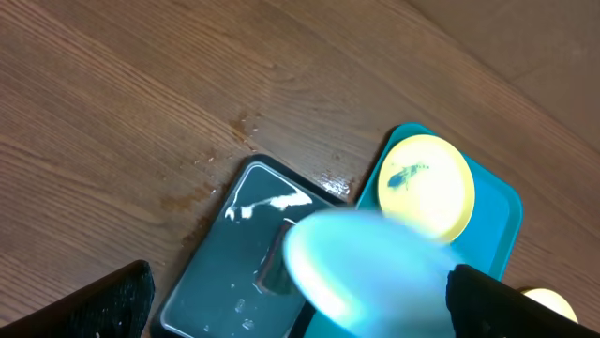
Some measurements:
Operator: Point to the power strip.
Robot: I'd need a view that shows the power strip, and this one doesn't.
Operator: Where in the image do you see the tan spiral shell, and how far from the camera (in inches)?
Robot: I can't answer that: there isn't a tan spiral shell in the photo.
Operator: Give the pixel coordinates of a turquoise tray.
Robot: 496,211
